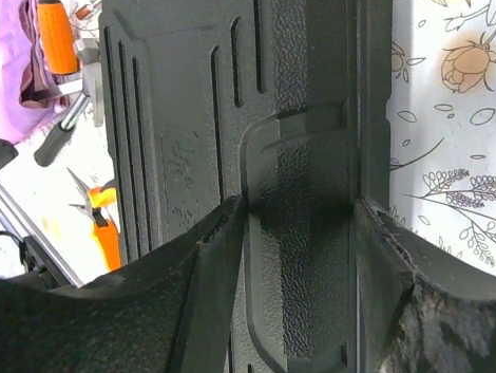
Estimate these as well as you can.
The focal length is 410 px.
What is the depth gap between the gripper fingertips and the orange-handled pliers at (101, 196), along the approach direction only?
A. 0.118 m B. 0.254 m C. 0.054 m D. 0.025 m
A.
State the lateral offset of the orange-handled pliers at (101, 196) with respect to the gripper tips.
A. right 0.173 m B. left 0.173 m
B.
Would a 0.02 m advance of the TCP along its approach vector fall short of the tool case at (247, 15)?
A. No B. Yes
B.
